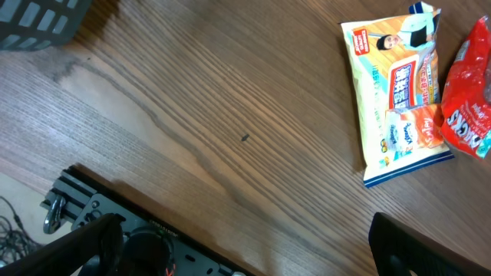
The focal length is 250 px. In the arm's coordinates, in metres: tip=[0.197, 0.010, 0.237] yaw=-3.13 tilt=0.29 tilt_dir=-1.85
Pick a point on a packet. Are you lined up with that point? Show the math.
Packet: pixel (389, 42)
Going straight down, the gripper lands at: (229, 130)
Gap right in the picture: about 0.184 m
Gap up in the picture: about 0.111 m
Picture right, in the arm's axes = (cos(yaw), sin(yaw)) = (cos(-3.13), sin(-3.13)) = (-1.000, -0.012)
Picture up, in the arm's axes = (-sin(yaw), cos(yaw)) = (0.012, -1.000)
Move = gap right * picture right + gap up * picture up = 0.184 * (-1.000, -0.012) + 0.111 * (0.012, -1.000) = (-0.183, -0.113) m
New position = tip + move = (0.197, 0.010) + (-0.183, -0.113) = (0.014, -0.103) m
Length of the move = sqrt((-0.183)^2 + (-0.113)^2) = 0.215 m
Lined up (within 0.02 m)? 0.215 >= 0.02, so no
